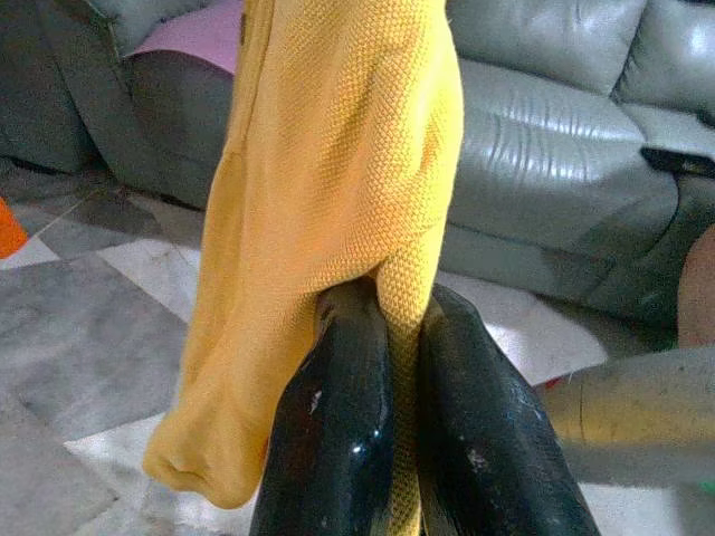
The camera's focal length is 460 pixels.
- Say the depth of the surface at column 310, row 208.
[A] 0.157 metres [B] 0.096 metres
- B
- Is it the surface at column 377, row 84 or the surface at column 545, row 211 that's closer to the camera?
[A] the surface at column 377, row 84 [B] the surface at column 545, row 211
- A
- Is the surface at column 487, row 362 at less than 0.03 metres from the camera?
[A] No [B] Yes
- A
- The surface at column 656, row 208 — depth?
[A] 0.887 metres [B] 0.403 metres
- A
- Along the viewing direction, how far away is the surface at column 409, row 392?
[A] 0.307 metres [B] 0.622 metres [C] 0.152 metres [D] 0.075 metres
- D
- what is distance between the surface at column 409, row 392 and the surface at column 377, row 84
[A] 0.019 metres [B] 0.011 metres [C] 0.052 metres [D] 0.031 metres
- C
- Between the surface at column 310, row 208 and the surface at column 487, row 362, how far is it?
[A] 0.050 metres [B] 0.025 metres [C] 0.013 metres [D] 0.006 metres
- A
